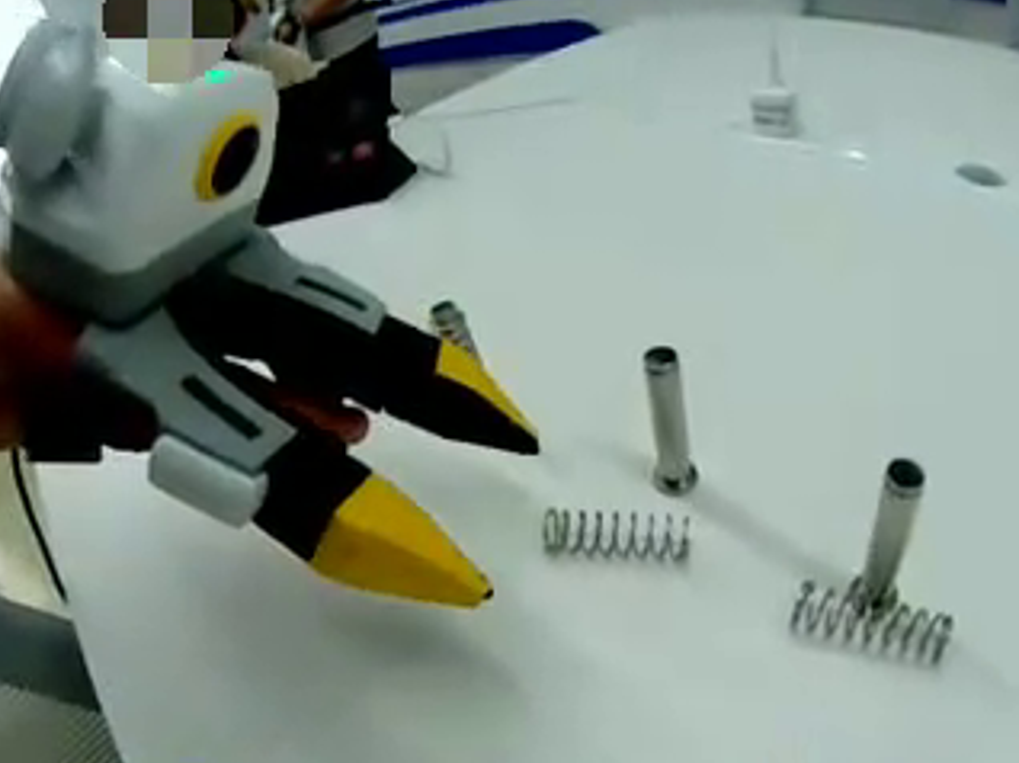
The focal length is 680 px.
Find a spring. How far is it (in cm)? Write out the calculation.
Position in the image: (578, 533)
Edge pixels: (542, 531), (690, 539)
Apparent size = √((690 − 542)² + (539 − 531)²) = 148 px
Physical size ≈ 5.4 cm
Depth = focal length × physical size / apparent size = 680 × 5.4 / 148 = 24.8 cm
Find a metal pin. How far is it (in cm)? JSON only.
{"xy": [905, 479], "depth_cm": 14.8}
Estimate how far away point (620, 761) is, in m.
0.180
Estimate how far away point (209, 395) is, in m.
0.164
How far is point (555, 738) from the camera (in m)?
0.191
